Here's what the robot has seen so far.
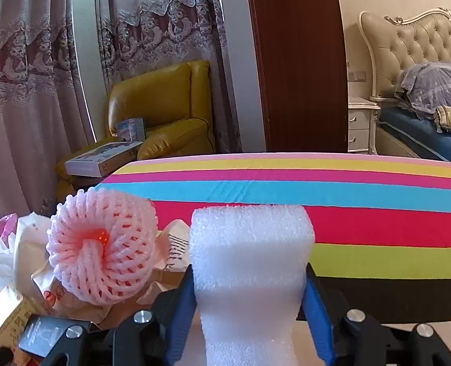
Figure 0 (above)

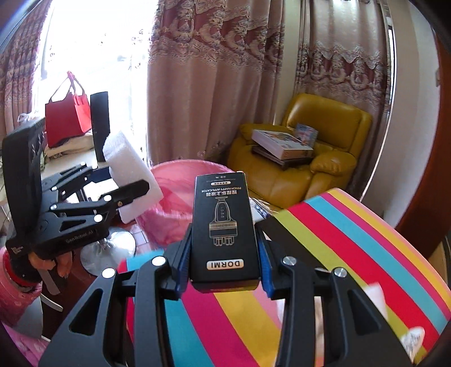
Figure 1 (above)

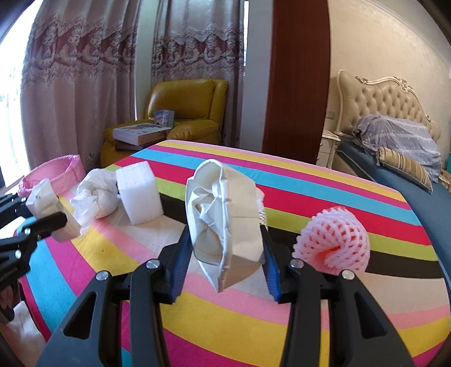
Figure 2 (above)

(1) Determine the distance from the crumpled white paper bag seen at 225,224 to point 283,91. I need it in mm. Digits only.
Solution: 736
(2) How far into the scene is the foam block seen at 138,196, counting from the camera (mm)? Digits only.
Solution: 204
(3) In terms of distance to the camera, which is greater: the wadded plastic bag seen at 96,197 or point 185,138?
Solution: point 185,138
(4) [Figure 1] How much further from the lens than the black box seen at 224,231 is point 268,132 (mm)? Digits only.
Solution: 1063
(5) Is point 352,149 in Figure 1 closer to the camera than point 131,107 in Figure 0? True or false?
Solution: true
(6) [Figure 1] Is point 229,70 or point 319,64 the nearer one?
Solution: point 229,70
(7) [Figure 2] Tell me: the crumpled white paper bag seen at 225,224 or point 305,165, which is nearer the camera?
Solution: crumpled white paper bag seen at 225,224
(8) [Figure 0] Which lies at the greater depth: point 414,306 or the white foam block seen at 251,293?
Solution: point 414,306
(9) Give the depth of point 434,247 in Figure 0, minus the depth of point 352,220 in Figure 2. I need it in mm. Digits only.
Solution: 24
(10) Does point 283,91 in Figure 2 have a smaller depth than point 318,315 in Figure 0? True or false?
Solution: false
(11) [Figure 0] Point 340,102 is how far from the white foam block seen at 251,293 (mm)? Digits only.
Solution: 707
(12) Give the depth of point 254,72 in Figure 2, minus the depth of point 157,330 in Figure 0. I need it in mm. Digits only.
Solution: 1245
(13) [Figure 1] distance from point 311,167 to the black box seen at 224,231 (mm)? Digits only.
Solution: 977
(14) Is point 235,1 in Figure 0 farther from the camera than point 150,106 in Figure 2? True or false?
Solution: false
